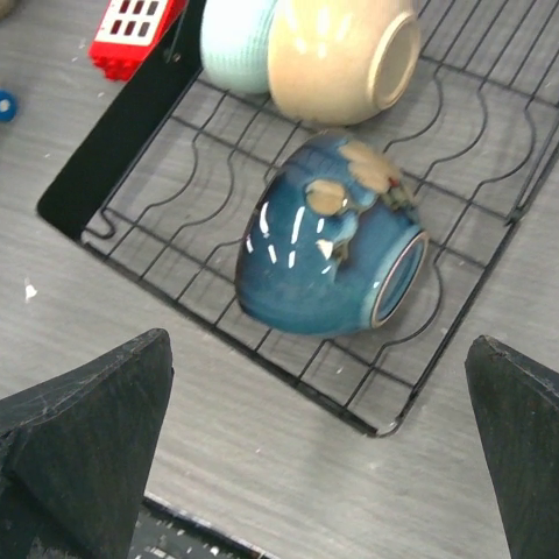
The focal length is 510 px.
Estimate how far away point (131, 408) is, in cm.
12.0
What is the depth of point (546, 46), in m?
0.372
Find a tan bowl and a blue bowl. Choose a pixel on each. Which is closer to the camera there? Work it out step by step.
Tan bowl: pixel (342, 41), depth ≈ 29.3 cm
Blue bowl: pixel (332, 253), depth ≈ 24.0 cm
Comparison: 24.0 < 29.3
Closer: blue bowl
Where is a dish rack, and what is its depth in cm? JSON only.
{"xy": [150, 197], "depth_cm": 41.5}
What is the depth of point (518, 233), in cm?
34.7
